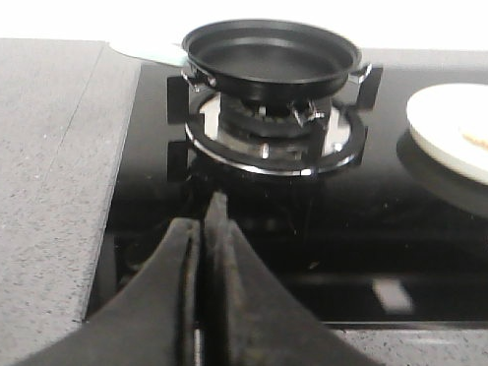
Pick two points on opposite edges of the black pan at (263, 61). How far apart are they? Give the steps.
Real span: about 15.1 cm
Edges: (190, 61), (359, 61)
Apparent span = 359 - 190 = 169 px
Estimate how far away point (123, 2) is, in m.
0.697
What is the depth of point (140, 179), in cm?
41.5
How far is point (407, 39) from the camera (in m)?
0.736
